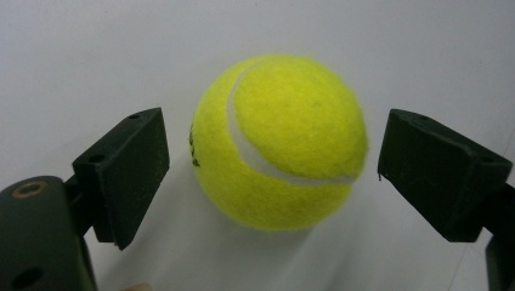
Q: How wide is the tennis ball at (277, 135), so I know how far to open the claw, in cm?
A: 5.7 cm.
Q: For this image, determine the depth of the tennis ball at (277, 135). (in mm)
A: 73 mm.
